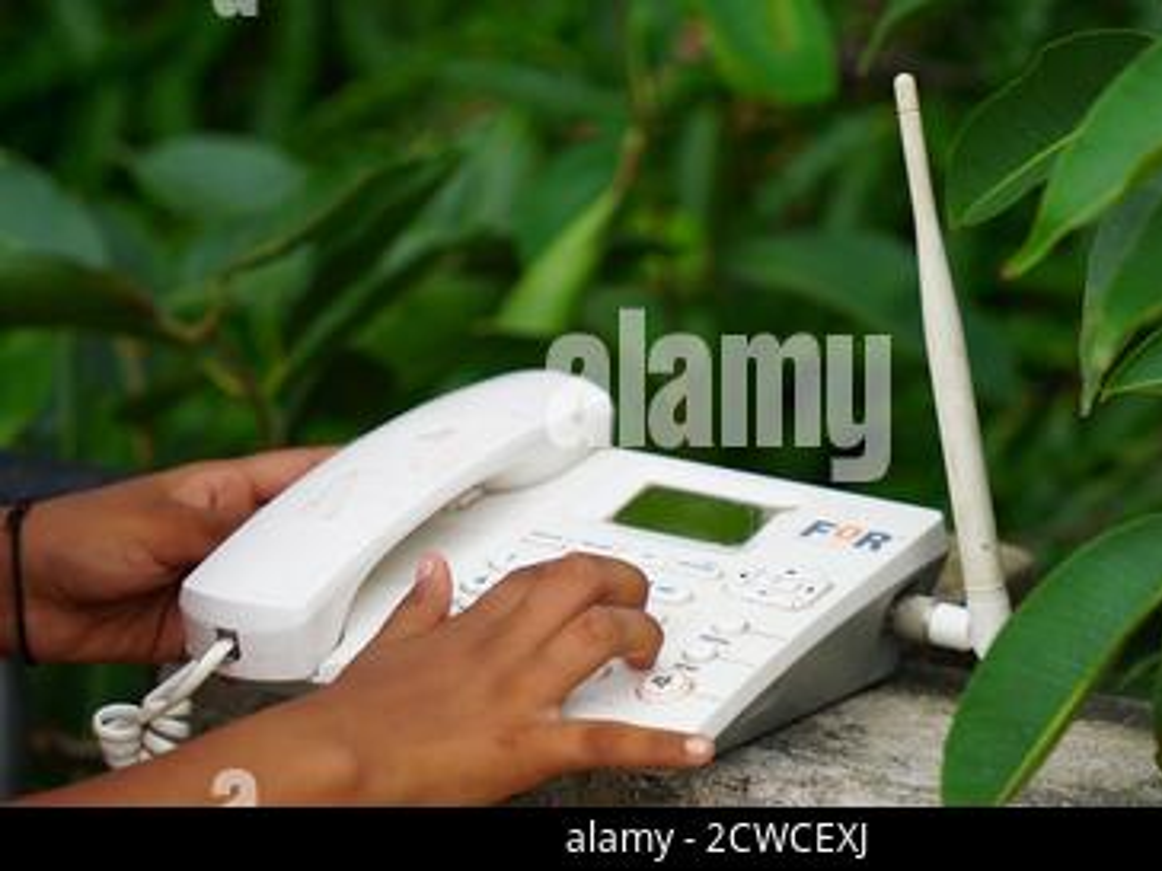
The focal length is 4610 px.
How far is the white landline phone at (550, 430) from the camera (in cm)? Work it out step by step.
Edge pixels: (103, 757), (935, 195)
True size parallel to the image plane ≈ 31.7 cm
Size in pixels = sqrt((935 - 103)^2 + (757 - 195)^2) = 1004 px
Depth = focal length * true size / size in pixels = 4610 * 31.7 / 1004 = 145.6 cm
